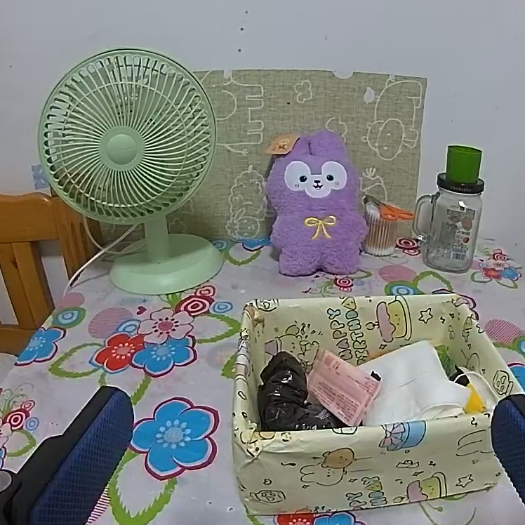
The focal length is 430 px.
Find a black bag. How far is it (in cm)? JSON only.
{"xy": [282, 391], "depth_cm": 29.9}
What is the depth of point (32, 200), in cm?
63.1
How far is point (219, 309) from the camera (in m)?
0.537
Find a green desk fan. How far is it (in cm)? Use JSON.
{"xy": [130, 163], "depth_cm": 44.4}
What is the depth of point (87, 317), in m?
0.504
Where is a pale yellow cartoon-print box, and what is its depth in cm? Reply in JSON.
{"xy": [362, 457], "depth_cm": 24.4}
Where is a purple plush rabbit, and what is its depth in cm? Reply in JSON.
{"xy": [316, 205], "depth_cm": 60.5}
